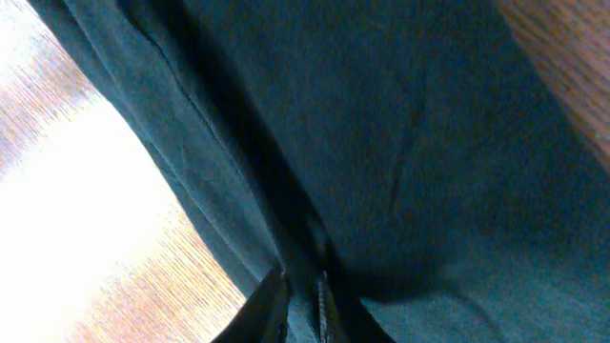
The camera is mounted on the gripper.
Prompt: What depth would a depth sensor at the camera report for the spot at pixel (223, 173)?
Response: 104 millimeters

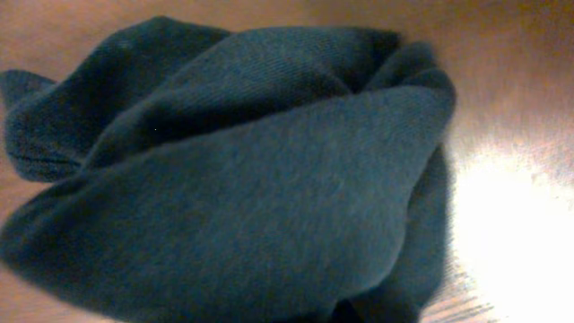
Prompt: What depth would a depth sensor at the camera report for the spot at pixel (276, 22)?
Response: 163 millimeters

